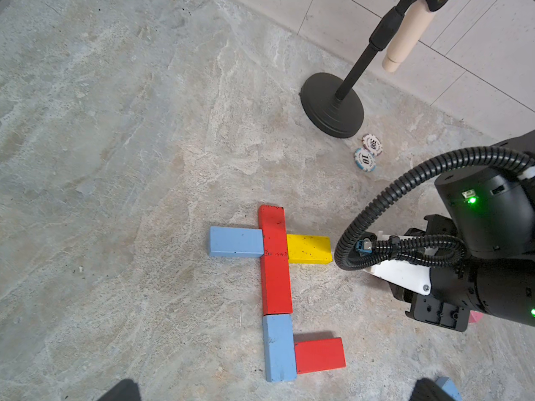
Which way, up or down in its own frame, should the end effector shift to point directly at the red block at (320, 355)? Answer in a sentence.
In the gripper's frame, the vertical direction toward the red block at (320, 355) is down.

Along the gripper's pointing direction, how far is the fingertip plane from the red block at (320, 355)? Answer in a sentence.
Ignoring sideways offset, the red block at (320, 355) is ahead of the fingertips along the tool axis by 15.0 centimeters.

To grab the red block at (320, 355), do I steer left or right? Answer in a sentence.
The lateral correction needed for the red block at (320, 355) is to the right.

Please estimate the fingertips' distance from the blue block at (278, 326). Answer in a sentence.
Measured from the fingertips, the blue block at (278, 326) is 20.5 centimeters away.

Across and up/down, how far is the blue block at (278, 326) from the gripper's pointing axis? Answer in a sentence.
The in-plane displacement from the gripper axis to the blue block at (278, 326) amounts to 0.2 centimeters to the right and 13.3 centimeters down.

